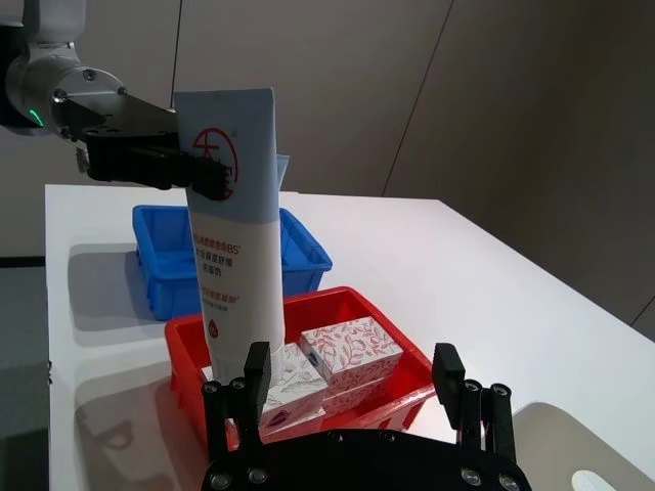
Operator: Which object lies further away from the lens, the tube at pixel (233, 246) or point (108, 91)?
Robot: point (108, 91)
Operator: What is the distance between the camera and point (620, 433)? [centimetres] Roughly is fine. Digits only.
Robot: 57
Operator: How do point (567, 36) and point (526, 393) compare, which is closer to the camera?
Robot: point (526, 393)
Operator: Can you tell if point (293, 142) is more than 70 cm away from the camera? True or false?
Robot: true
Operator: I'd like the distance from the camera to point (303, 409). [centimetres] Roughly is fine. Digits only.
Robot: 36
Operator: Range to point (522, 398)? [centimetres] Roughly is fine. Digits only.
Robot: 58
